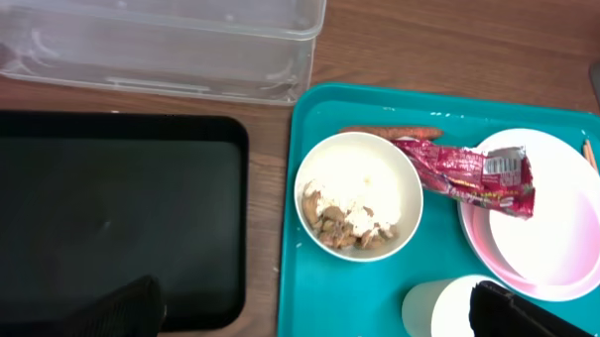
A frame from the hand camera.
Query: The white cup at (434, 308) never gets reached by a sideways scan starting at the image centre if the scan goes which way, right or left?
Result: Left.
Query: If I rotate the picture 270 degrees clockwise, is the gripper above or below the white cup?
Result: Below.
